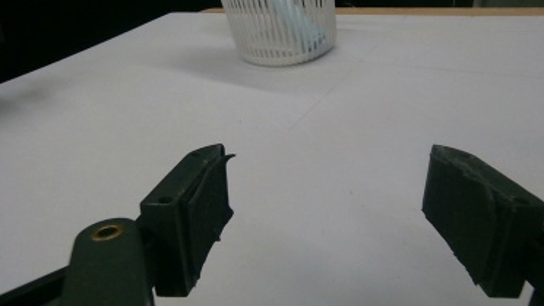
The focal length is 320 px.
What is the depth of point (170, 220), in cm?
6.9
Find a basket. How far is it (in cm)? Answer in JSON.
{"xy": [278, 22], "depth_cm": 31.7}
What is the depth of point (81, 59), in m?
0.512
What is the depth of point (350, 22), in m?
0.436
